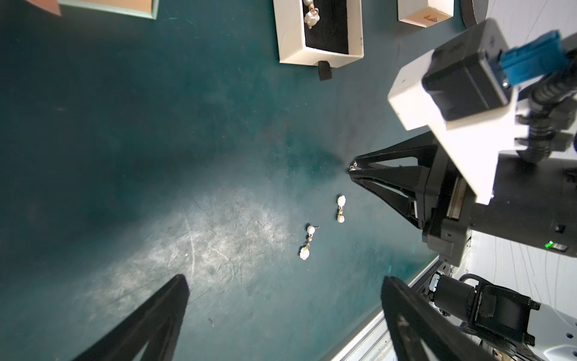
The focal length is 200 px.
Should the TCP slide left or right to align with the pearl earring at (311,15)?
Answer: right
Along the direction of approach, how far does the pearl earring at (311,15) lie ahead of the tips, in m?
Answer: 0.127 m
